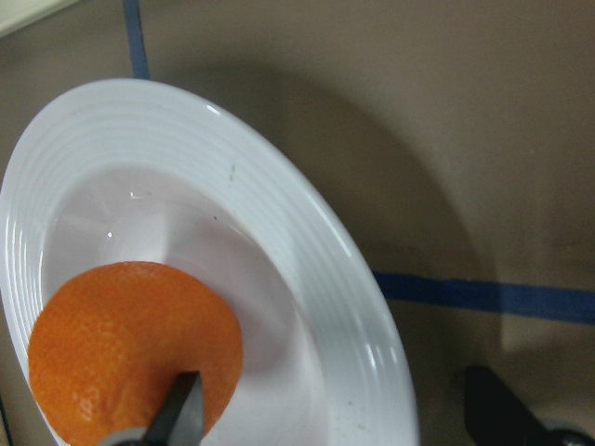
Find the distance between pixel [43, 17] and the camera. (in cm)

21.4 cm

Find the distance between pixel [326, 333] and the camera. (in cm)

13.4 cm

What is the depth value of pixel [457, 179]? (in cm)

13.1 cm

Please report the distance between the lens and pixel [419, 375]. (in cm)

15.3 cm

What depth would a depth sensor at the camera report for pixel [10, 210]? (in cm)

20.9 cm

Say the depth of pixel [7, 382]. (in cm)

34.9 cm

Next, the distance between pixel [10, 210] and pixel [7, 382]. (in cm)

21.8 cm

I'm checking: pixel [447, 236] further than 20 cm from the camera? Answer yes or no.

No

